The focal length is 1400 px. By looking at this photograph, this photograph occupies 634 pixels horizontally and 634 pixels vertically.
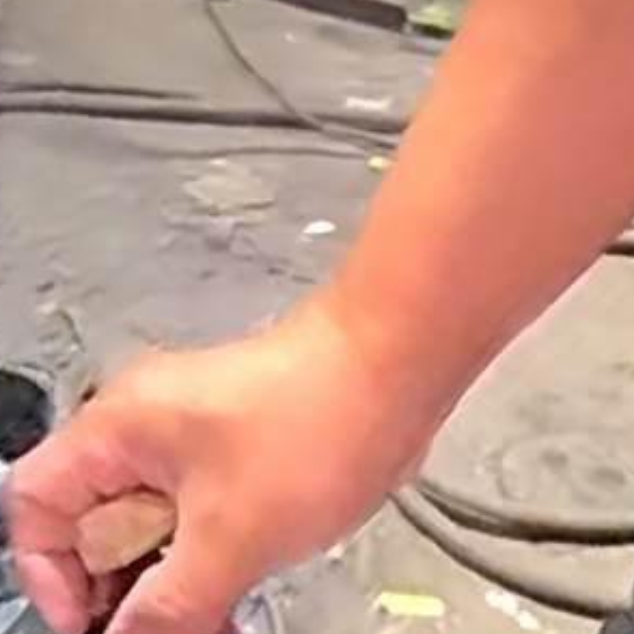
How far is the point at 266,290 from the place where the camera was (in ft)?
4.019

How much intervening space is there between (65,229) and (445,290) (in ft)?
3.036

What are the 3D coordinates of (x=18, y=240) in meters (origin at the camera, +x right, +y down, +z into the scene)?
(-0.266, -0.068, 1.237)

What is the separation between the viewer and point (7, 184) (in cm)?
131.6

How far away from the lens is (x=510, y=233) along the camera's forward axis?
1.228ft

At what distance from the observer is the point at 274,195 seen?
1368 mm

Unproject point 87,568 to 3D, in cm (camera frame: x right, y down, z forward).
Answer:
(-6.6, 7.2, 39.5)

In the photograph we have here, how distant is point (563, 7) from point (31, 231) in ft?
3.077

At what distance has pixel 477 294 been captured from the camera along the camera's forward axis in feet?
1.236

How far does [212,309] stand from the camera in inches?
47.92

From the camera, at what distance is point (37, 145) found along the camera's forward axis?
54.23 inches

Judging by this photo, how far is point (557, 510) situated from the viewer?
965 mm

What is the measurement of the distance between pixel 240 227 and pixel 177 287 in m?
0.078

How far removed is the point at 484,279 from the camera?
0.376 meters

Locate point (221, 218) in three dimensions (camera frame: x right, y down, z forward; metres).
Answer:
(-0.088, -0.089, 1.279)

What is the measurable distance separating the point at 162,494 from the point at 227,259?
87.0 centimetres
